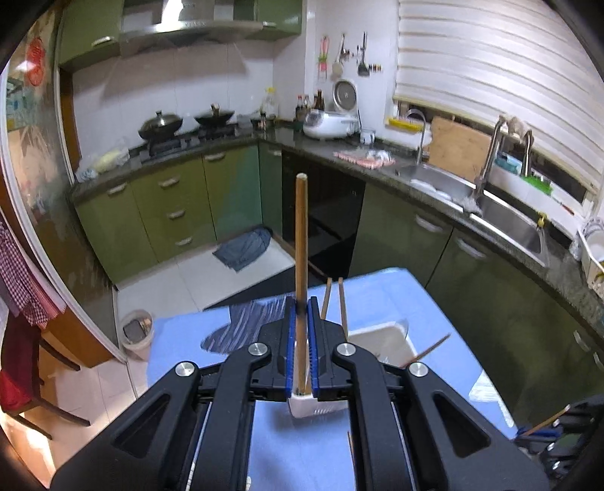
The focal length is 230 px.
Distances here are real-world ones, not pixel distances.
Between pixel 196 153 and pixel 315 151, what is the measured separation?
0.717m

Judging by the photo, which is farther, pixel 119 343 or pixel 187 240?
pixel 187 240

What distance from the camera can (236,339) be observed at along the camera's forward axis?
39.6 cm

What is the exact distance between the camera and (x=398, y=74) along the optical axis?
106.7 cm

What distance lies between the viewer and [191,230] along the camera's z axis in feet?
4.901

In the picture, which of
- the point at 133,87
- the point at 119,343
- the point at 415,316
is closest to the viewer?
the point at 415,316

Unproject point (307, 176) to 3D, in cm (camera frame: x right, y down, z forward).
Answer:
(4.1, -37.4, 118.6)

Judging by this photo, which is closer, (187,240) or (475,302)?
(475,302)

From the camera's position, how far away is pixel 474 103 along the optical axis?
0.791 m

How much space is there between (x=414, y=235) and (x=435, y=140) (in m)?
0.652

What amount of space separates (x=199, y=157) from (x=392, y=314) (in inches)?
52.29

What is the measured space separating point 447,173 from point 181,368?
129.5 centimetres

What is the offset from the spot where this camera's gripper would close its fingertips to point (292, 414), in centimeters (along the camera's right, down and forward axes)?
(-1.0, 20.9, 14.5)

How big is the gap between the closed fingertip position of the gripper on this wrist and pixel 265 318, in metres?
0.332

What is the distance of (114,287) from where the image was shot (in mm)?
1279

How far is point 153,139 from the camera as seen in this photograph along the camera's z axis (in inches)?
45.76

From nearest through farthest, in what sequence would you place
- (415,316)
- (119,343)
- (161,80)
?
1. (415,316)
2. (119,343)
3. (161,80)

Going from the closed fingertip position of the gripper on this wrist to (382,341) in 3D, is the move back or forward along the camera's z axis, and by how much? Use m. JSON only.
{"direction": "forward", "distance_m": 0.130}

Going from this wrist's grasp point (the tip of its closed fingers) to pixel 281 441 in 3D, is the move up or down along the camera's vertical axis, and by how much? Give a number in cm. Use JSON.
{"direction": "down", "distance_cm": 25.2}

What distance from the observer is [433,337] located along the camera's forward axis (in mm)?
395

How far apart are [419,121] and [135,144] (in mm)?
1985

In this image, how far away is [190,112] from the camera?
146.8cm

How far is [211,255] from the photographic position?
5.483 ft

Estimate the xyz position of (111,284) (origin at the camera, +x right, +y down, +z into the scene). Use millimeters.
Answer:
(-1351, 269, 1240)

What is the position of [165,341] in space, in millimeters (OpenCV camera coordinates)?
(-266, 186, 376)

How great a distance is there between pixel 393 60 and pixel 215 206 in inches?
60.82
